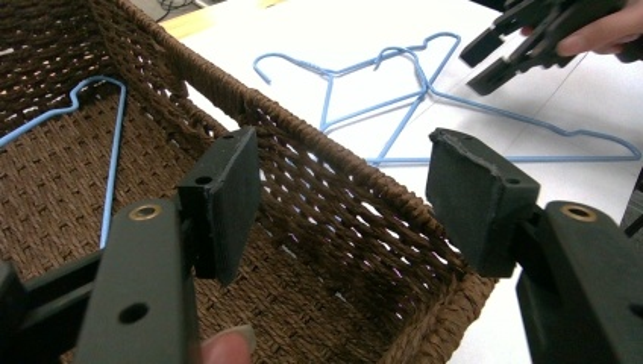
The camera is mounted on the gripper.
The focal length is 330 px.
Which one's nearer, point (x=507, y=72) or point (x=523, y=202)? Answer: Point (x=523, y=202).
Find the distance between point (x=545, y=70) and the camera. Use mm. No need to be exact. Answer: 432 mm.
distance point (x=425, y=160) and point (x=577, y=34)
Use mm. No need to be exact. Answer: 155 mm.
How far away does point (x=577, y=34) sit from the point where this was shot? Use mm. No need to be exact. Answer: 265 mm.
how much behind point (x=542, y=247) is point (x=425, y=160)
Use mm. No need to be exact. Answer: 243 mm.
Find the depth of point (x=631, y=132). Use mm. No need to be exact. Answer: 363 mm.
